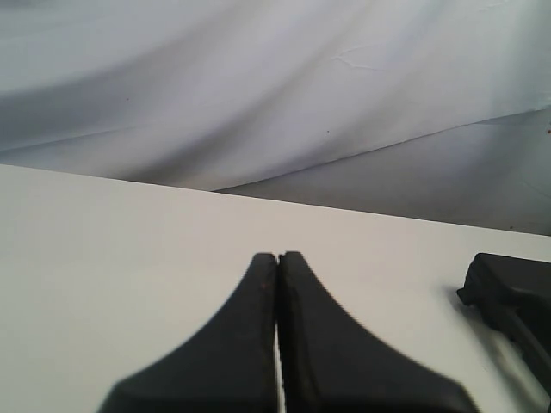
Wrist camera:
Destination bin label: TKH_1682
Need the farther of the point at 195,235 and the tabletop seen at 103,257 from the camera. the point at 195,235
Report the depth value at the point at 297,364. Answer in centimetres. 6.9 cm
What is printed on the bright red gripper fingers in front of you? The gripper fingers are black rather than bright red, and no print is visible on them.
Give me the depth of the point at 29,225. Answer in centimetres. 53.9 cm
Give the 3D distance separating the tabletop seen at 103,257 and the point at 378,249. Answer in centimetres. 37.0 cm
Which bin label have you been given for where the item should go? TKH_1682
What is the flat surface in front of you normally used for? Putting things on or working at
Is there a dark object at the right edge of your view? Yes, a dark object sits at the right edge.
